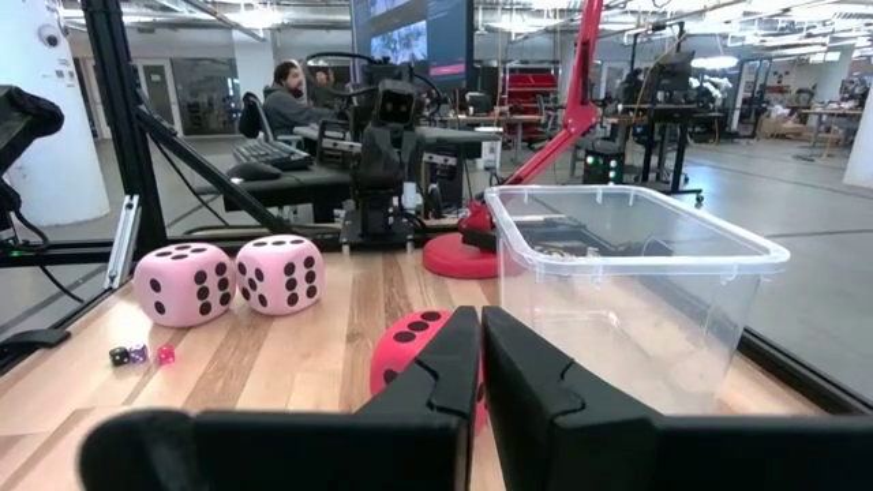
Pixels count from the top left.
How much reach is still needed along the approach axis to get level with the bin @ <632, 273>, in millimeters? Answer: About 166 millimeters.
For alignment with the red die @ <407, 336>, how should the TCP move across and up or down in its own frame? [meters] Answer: 0.034 meters left, 0.126 meters down.
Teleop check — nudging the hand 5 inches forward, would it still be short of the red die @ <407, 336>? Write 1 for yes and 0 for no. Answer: 1
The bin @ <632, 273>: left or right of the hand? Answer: Right.
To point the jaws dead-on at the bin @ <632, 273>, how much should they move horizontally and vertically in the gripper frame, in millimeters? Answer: 114 millimeters right, 61 millimeters down.
